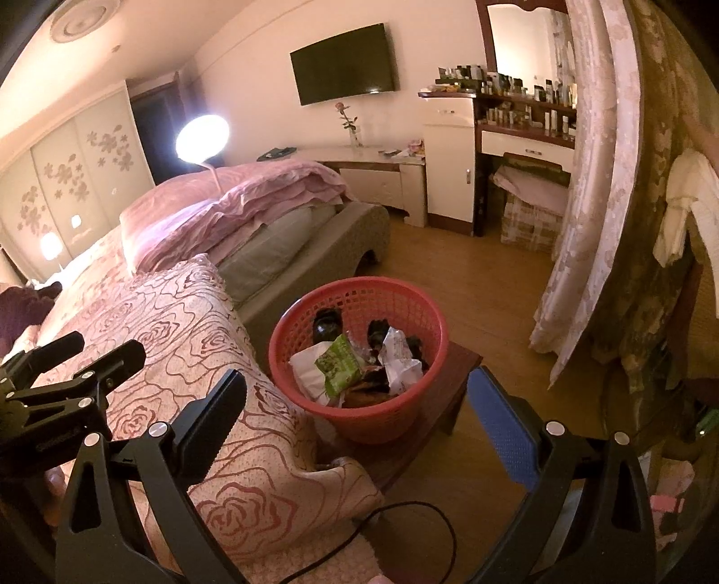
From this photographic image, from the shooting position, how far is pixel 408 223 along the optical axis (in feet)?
5.34

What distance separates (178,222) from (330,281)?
606mm

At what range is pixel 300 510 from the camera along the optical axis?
147 mm

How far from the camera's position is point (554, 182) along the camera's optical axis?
3.413ft

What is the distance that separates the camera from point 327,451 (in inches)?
14.43

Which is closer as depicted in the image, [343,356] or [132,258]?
[343,356]

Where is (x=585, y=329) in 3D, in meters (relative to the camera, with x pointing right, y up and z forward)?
(0.538, -0.079, 0.484)

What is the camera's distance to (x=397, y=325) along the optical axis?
0.37 meters

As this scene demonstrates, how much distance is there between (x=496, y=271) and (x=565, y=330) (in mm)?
574

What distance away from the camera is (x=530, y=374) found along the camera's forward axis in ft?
2.45

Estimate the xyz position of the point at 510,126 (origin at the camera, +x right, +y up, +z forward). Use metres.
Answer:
(0.728, 0.803, 0.982)

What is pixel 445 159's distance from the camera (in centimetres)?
123.9

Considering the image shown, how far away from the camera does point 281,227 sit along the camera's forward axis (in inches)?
36.46

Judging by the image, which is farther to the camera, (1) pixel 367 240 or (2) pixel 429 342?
(1) pixel 367 240

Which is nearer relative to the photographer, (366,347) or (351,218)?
(366,347)

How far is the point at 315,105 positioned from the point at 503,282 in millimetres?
2025

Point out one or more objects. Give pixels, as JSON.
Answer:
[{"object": "basket", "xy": [360, 404]}]

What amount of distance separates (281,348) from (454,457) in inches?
23.24
